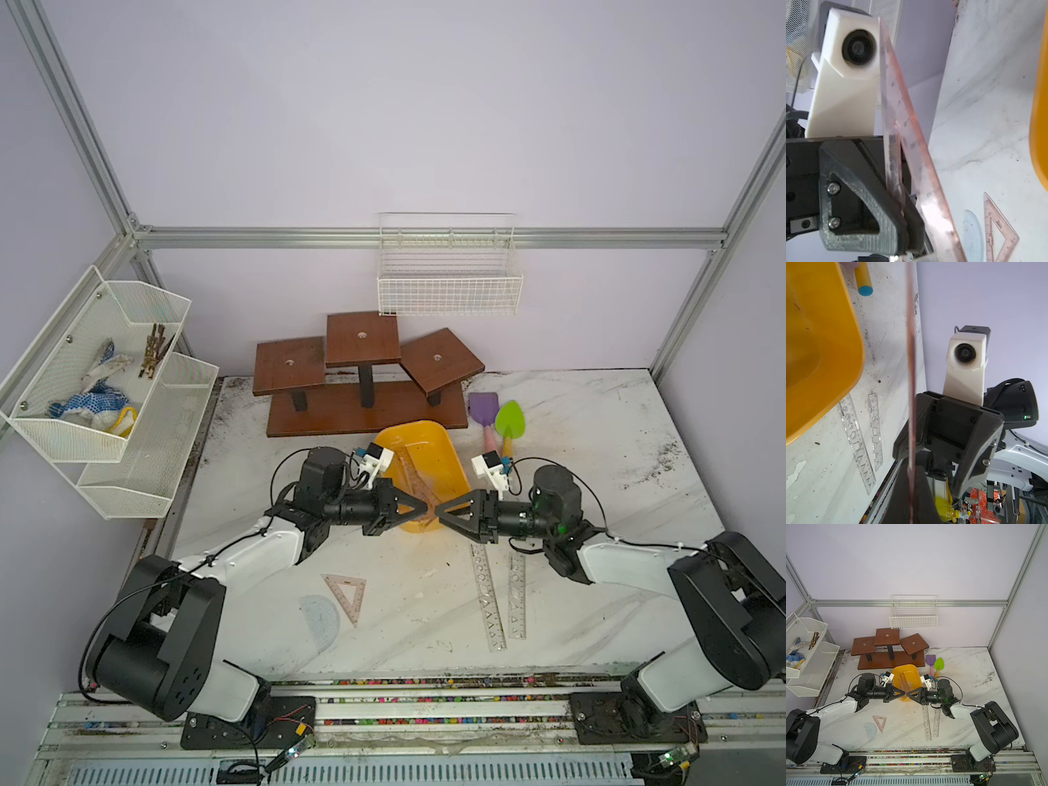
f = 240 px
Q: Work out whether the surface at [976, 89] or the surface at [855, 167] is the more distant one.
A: The surface at [976, 89], by depth.
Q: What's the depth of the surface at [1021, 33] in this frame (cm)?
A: Roughly 33.1 cm.
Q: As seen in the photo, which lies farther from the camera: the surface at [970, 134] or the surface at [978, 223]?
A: The surface at [970, 134].
